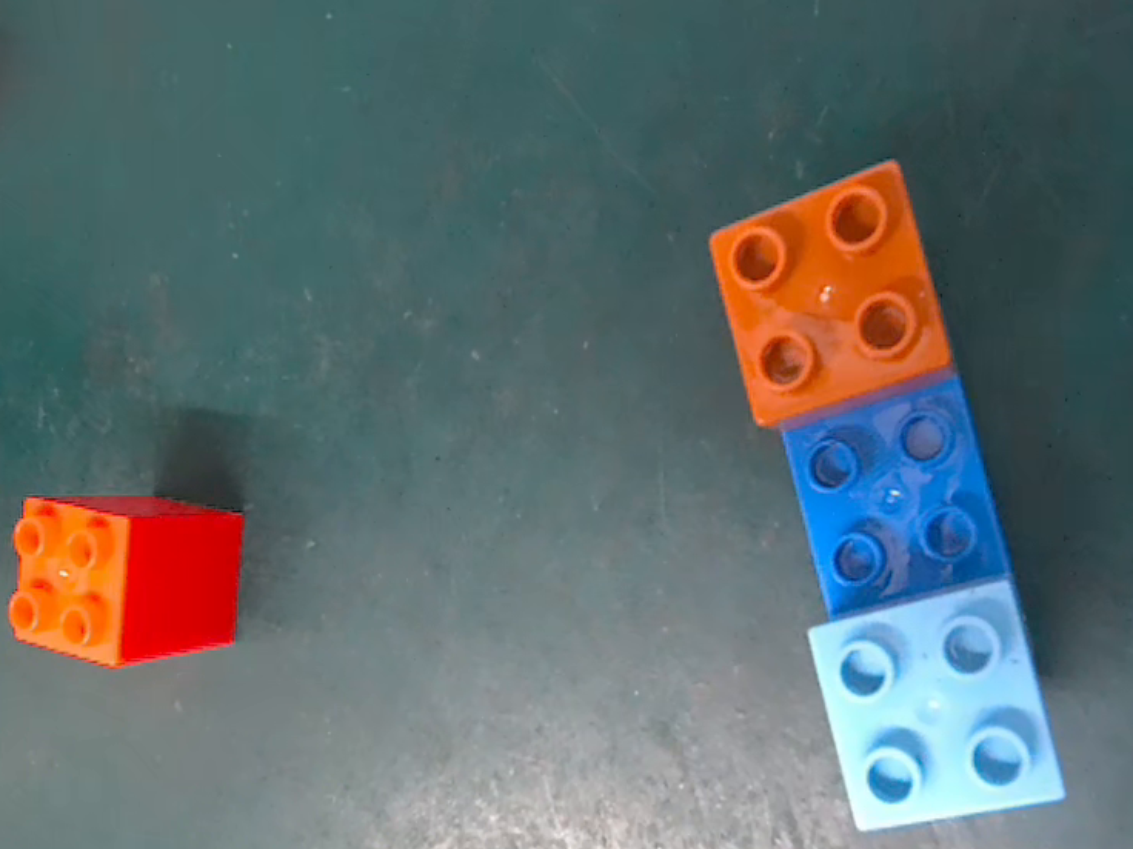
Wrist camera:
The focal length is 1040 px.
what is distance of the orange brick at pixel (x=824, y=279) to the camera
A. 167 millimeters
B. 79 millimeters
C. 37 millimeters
A

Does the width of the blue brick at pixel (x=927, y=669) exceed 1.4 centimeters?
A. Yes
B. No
A

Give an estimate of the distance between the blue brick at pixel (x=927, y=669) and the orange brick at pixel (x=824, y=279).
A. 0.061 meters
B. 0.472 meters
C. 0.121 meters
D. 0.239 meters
A

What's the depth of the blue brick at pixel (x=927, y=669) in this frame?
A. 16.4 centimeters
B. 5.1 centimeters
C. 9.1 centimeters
A

